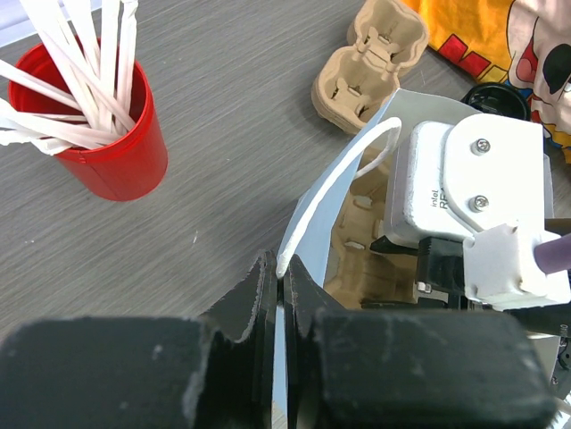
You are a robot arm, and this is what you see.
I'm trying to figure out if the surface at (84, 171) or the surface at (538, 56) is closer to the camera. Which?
The surface at (84, 171)
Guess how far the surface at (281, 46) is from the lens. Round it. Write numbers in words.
Fifty-one centimetres
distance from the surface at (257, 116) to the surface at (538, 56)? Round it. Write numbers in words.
Forty-two centimetres
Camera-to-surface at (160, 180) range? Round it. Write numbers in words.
Forty-three centimetres
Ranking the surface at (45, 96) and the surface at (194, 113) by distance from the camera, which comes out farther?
The surface at (194, 113)
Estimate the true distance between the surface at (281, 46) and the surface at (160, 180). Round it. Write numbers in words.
Twenty-seven centimetres
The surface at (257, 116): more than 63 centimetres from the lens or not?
No
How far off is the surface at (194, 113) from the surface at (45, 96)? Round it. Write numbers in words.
Eighteen centimetres
